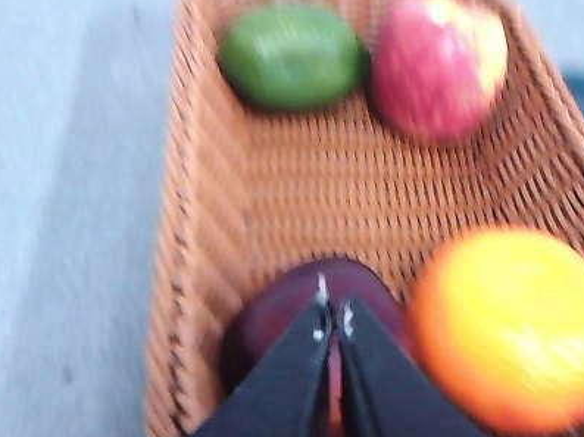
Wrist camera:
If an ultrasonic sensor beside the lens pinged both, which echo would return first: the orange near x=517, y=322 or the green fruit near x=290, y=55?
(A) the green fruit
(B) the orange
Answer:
B
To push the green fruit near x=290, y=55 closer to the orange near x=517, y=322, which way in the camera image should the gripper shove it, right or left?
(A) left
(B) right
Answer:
B
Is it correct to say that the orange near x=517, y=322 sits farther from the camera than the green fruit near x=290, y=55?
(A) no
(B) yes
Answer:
A
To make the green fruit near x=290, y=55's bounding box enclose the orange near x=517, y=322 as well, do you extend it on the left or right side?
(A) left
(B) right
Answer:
B
